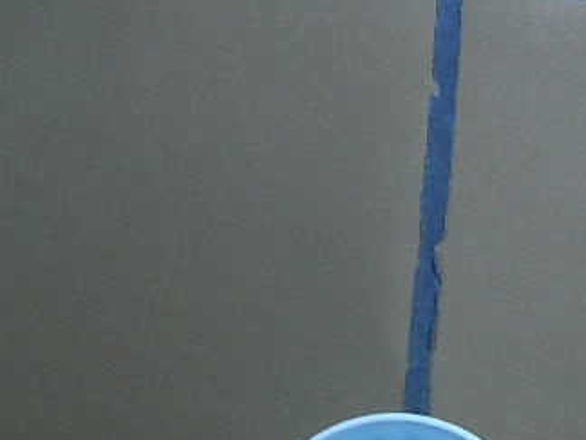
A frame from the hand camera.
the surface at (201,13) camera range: 31.6 centimeters.
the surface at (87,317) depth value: 30.0 centimeters.
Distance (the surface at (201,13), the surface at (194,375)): 13.1 centimeters.
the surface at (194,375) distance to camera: 29.3 centimeters.
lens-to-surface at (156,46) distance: 31.5 centimeters.
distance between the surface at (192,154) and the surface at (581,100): 14.3 centimeters.
